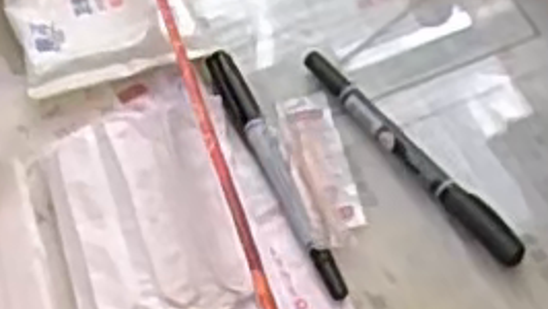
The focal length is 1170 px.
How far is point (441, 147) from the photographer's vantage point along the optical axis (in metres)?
0.525

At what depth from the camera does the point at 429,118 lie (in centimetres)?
53.5

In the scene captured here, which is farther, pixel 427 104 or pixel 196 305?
pixel 427 104

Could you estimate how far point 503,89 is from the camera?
543 mm

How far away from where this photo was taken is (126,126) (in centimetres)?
51.7

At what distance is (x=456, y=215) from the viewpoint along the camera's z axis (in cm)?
49.9

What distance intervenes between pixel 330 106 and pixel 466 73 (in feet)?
0.223

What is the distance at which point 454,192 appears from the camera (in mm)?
500

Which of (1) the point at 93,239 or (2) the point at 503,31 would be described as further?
(2) the point at 503,31

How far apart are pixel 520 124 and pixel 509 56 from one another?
39 mm

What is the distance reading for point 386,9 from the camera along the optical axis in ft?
1.878

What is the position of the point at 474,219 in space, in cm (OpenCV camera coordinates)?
(8.5, 2.7, 49.3)

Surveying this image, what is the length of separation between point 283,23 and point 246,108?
0.192 ft

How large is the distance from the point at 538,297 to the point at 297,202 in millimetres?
108

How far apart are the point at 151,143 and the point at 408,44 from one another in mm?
136

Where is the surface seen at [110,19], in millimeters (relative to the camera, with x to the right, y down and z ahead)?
(-79, -65, 561)

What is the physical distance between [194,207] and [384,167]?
0.088 meters

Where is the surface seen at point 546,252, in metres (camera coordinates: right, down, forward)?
(0.116, 0.042, 0.495)

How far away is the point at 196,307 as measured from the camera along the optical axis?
1.551 ft

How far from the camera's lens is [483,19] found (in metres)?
0.565
